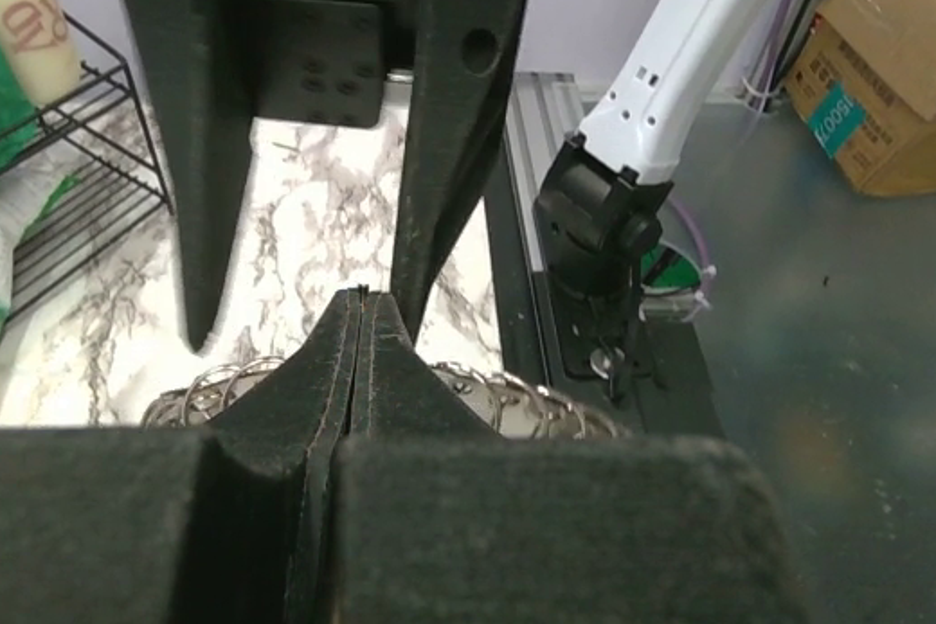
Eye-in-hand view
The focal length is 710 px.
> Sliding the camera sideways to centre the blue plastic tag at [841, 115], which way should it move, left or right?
right
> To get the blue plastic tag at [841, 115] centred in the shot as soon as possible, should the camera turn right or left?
right
